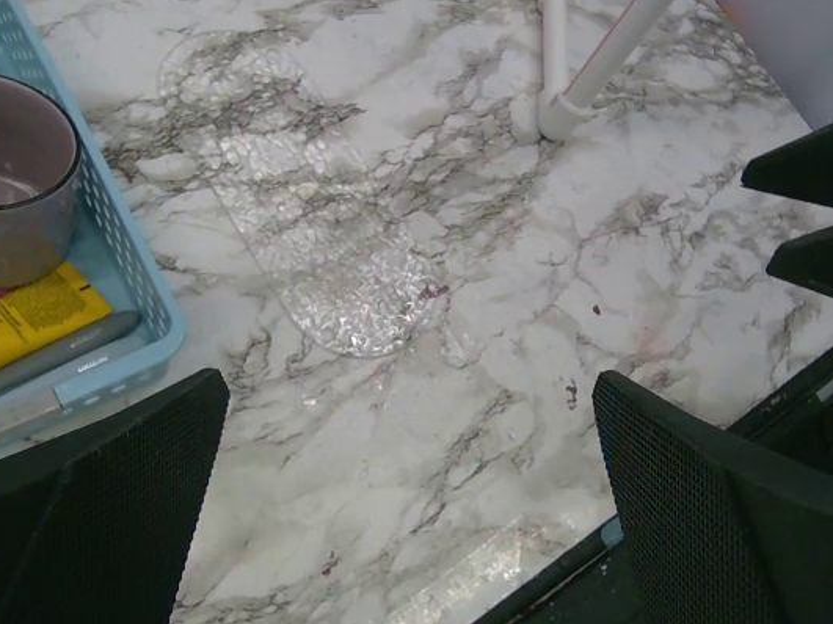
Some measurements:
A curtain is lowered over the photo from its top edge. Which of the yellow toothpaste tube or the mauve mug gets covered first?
the mauve mug
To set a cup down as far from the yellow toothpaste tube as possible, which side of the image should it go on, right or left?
right
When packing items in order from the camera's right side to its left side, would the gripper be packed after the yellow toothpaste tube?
no
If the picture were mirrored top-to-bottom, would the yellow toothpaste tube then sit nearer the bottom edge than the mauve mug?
no
